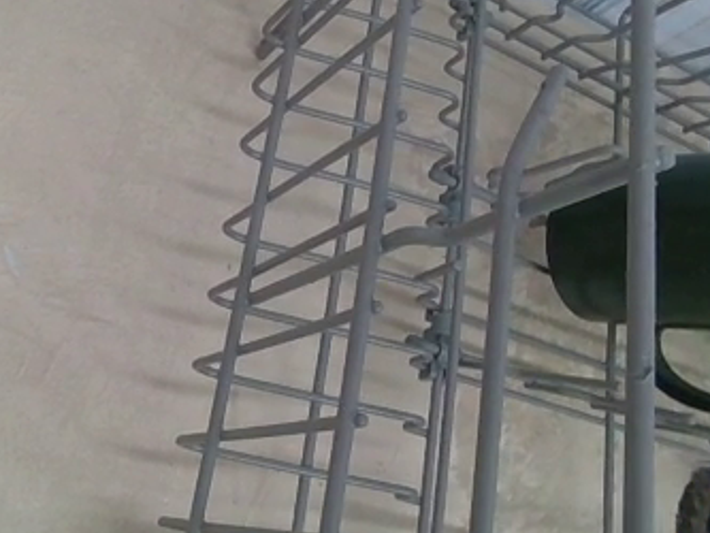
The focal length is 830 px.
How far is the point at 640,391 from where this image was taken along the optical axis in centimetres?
14.8

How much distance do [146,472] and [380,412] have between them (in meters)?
0.116

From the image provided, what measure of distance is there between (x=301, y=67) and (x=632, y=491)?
0.320m

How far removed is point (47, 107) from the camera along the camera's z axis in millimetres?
348

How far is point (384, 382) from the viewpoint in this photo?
407 millimetres

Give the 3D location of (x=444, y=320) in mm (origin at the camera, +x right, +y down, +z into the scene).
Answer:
(40, 25, 392)

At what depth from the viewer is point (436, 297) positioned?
43.1cm

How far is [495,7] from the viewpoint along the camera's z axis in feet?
1.702

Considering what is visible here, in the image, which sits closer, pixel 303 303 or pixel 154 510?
pixel 154 510

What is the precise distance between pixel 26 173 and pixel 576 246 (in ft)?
0.827

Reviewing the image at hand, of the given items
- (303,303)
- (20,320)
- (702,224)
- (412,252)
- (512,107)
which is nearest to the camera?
(20,320)

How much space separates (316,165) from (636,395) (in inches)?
10.83

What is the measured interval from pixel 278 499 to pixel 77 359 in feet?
0.350

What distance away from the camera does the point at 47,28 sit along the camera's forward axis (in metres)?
0.356

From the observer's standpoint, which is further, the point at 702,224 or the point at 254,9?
the point at 254,9

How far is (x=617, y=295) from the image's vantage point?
0.397 meters

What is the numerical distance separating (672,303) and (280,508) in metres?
0.192

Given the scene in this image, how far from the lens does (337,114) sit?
426 mm

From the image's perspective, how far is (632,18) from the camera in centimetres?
17.6

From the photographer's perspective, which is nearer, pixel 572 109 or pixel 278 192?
pixel 278 192

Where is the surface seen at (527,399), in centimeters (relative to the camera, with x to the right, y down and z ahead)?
(8.9, 6.9, 45.1)

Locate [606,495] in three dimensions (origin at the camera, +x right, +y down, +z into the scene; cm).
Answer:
(13.3, 12.2, 46.7)

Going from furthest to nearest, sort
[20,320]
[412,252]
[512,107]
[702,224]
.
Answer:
[512,107] > [412,252] > [702,224] > [20,320]
